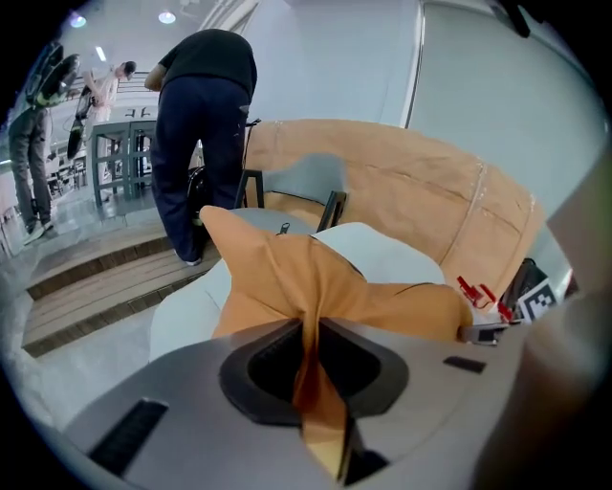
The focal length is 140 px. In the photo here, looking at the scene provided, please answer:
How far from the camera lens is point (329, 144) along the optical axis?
698 mm

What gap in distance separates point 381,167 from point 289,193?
0.50 meters

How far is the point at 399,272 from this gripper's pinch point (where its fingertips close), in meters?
0.30

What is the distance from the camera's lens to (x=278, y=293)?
4.52 inches

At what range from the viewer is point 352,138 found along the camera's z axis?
0.62 meters

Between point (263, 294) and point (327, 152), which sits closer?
point (263, 294)

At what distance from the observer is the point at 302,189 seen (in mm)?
749

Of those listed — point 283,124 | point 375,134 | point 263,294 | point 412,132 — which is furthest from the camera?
point 283,124

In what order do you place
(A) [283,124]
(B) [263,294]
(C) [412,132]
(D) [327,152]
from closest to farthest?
1. (B) [263,294]
2. (C) [412,132]
3. (D) [327,152]
4. (A) [283,124]

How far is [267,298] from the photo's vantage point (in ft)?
0.39

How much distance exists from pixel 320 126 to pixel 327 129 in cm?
5.2

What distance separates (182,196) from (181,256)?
0.33 m

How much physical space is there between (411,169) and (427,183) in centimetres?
9.3

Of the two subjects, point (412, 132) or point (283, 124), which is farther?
point (283, 124)

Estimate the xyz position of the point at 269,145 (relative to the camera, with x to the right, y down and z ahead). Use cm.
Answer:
(-28.6, -73.8, 93.0)

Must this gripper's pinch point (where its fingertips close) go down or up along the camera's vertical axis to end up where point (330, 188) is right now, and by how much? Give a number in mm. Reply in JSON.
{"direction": "up", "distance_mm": 331}

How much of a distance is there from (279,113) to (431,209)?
119.9cm

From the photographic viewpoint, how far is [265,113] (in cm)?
94.2

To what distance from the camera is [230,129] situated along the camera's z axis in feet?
1.62

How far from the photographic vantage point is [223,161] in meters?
0.57

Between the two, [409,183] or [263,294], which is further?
[409,183]

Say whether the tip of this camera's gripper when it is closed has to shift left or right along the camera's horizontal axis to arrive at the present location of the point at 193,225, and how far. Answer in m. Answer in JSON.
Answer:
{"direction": "left", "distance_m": 0.630}

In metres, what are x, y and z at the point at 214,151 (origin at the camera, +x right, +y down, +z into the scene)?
(-0.419, -0.422, 0.517)

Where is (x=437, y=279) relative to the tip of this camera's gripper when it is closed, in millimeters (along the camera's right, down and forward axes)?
(343, 41, 197)

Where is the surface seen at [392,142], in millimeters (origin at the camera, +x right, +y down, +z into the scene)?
(391, -476, 525)

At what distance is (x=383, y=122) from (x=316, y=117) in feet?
1.42

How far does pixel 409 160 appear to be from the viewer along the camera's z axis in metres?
0.51
